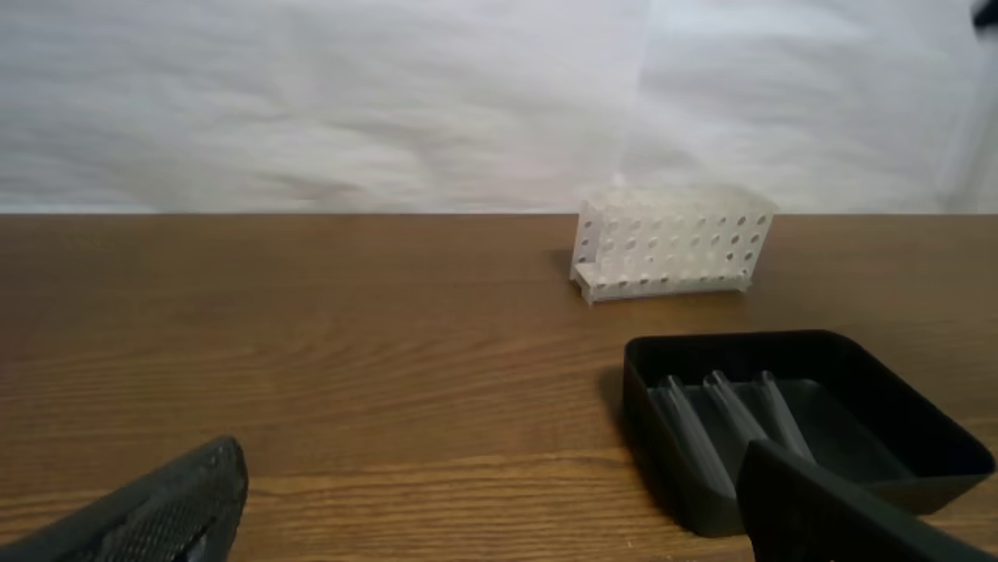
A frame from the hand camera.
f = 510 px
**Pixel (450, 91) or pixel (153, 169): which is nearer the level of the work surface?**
Pixel (153, 169)

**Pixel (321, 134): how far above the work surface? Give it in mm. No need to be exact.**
About 94 millimetres

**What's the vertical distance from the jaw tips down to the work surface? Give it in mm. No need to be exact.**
About 174 millimetres

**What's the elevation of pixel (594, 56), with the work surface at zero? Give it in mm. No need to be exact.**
About 190 millimetres

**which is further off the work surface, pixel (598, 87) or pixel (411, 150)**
Pixel (598, 87)

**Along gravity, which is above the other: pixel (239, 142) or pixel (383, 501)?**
Pixel (239, 142)

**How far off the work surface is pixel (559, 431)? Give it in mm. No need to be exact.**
About 0 millimetres

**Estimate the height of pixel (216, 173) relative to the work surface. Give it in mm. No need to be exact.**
About 46 millimetres

